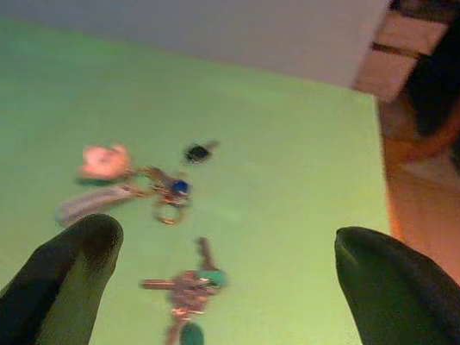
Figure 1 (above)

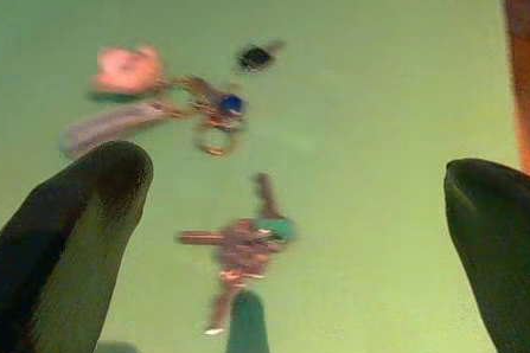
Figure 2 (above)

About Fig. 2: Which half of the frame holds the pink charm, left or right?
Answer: left
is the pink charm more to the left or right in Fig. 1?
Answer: left
